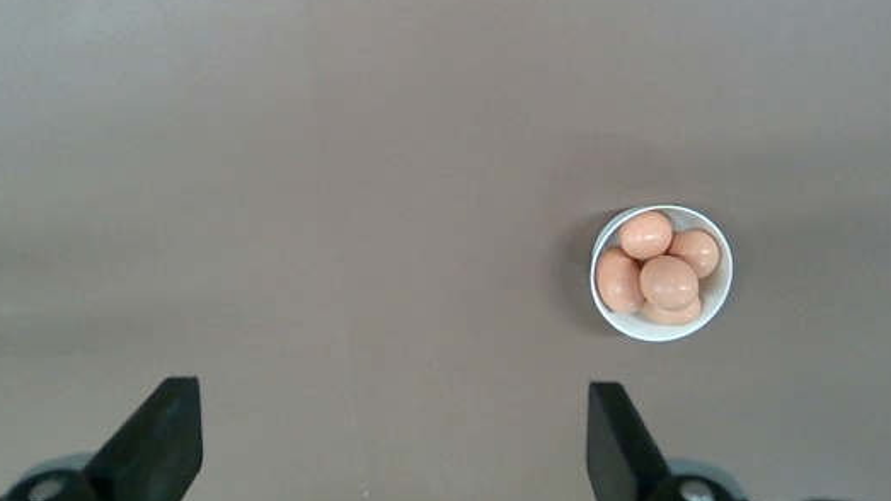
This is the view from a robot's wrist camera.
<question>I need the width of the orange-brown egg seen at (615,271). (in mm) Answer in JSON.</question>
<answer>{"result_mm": 35}</answer>
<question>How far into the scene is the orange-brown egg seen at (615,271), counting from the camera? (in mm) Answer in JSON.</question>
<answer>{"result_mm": 546}</answer>
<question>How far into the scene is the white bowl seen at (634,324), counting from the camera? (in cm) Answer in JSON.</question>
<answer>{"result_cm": 55.4}</answer>
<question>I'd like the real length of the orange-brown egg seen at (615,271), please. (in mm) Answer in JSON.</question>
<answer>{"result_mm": 53}</answer>
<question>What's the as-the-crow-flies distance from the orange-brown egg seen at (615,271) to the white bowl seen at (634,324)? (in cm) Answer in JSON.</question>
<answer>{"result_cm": 5.0}</answer>
